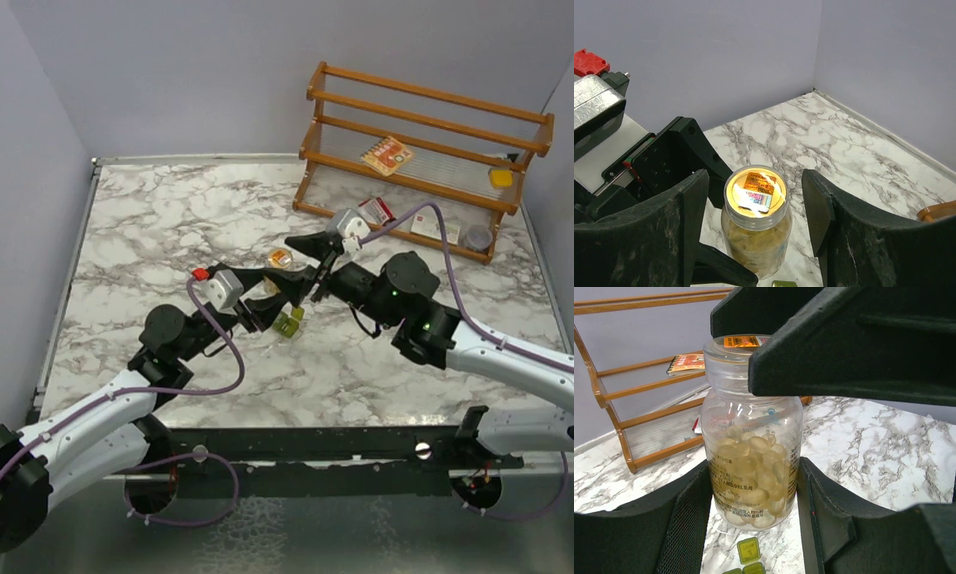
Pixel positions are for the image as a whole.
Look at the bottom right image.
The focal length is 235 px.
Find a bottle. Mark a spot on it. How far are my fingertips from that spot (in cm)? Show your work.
Where the fingertips would meet: at (755, 462), depth ≈ 14.9 cm
Bottle: at (735, 400), depth ≈ 9.2 cm
Ahead = object depth − fingertip depth = 9.2 − 14.9 = -5.7 cm
Right of the fingertips ≈ -0.5 cm
Down from the fingertips ≈ -3.1 cm
Distance = √(ahead² + right² + down²) = √((-5.7)² + (-0.5)² + (-3.1)²) = 6.5 cm
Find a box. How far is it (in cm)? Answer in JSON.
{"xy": [748, 550], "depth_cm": 31.2}
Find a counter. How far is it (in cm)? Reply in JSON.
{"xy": [884, 466], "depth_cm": 49.2}
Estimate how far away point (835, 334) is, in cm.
6.3
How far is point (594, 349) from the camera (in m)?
0.518
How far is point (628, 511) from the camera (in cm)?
6.7
